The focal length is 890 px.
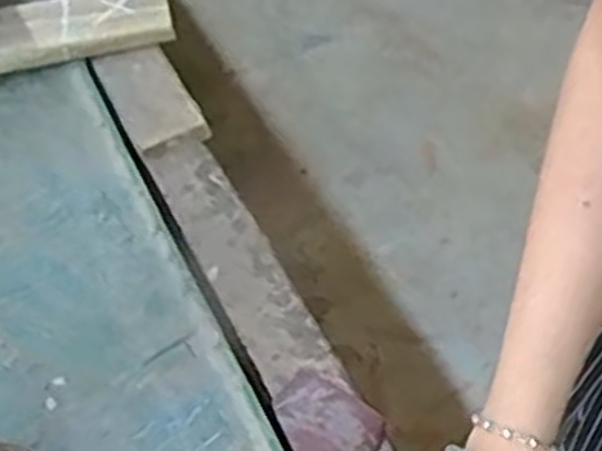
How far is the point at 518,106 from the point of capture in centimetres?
173.0

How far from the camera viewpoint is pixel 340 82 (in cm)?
186.8

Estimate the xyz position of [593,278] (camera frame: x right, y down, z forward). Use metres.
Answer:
(0.122, 0.022, 0.357)

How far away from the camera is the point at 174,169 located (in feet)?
2.16

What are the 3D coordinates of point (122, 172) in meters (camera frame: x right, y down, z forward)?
(-0.113, -0.032, 0.637)

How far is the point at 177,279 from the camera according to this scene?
558 millimetres

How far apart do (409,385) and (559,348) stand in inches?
40.56

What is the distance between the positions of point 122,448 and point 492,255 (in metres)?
1.08

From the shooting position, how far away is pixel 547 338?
0.36 m

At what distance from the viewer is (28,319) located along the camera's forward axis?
578 mm

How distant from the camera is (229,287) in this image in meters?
0.58

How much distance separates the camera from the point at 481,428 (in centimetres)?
35.9

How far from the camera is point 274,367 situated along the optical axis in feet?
1.76

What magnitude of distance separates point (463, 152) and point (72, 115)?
43.94 inches

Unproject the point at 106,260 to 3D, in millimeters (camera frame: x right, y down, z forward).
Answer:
(-117, 24, 597)
